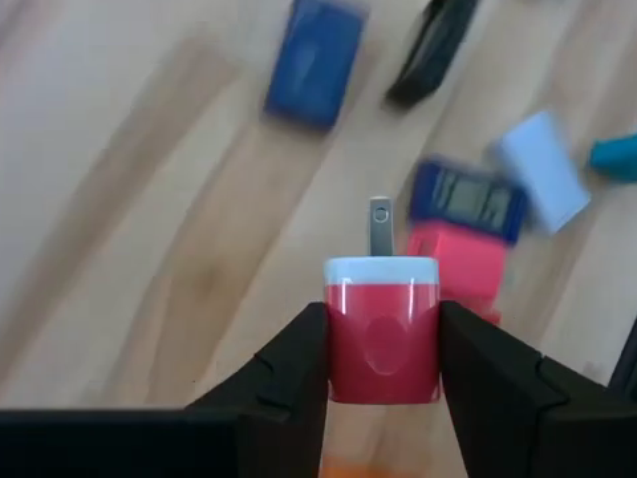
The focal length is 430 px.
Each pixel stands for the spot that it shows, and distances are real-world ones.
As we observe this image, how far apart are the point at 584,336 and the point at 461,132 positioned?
146mm

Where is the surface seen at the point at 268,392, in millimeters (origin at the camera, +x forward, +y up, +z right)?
(63, -22, -7)

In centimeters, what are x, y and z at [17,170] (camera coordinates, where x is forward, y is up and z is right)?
(18.1, 2.8, -12.1)

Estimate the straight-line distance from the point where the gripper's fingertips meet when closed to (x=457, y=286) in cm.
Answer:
10.1

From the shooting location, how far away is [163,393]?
7.67 inches

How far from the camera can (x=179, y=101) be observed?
19.5 centimetres

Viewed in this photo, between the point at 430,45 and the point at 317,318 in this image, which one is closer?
the point at 317,318

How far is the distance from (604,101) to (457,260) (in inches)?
6.21

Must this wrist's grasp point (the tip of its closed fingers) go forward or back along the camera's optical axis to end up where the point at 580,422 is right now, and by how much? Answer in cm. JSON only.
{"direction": "back", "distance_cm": 5.9}

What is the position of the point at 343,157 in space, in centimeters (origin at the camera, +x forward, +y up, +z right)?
(21.3, 4.0, 1.3)

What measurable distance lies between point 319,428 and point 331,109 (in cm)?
14.9

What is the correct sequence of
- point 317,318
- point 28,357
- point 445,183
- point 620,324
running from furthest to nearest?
point 620,324
point 445,183
point 28,357
point 317,318

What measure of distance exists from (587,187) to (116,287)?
26.3cm

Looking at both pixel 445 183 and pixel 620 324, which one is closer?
pixel 445 183

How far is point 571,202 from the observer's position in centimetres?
23.1

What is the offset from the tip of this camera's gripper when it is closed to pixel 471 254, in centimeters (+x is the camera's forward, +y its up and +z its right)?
(9.0, 1.3, 5.5)

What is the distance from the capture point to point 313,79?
19.3 centimetres

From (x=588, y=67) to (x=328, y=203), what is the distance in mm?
186

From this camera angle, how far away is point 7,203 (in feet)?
0.593

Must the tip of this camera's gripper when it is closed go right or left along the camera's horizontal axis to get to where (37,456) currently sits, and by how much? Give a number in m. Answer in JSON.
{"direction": "left", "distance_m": 0.041}

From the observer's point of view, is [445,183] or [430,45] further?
[445,183]

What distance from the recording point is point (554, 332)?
0.244 m

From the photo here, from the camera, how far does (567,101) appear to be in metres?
0.247

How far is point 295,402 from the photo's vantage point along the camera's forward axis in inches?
2.41

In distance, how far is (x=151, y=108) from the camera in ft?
0.632

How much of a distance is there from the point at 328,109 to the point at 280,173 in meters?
0.037

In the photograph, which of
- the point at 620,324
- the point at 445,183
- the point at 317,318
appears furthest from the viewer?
the point at 620,324
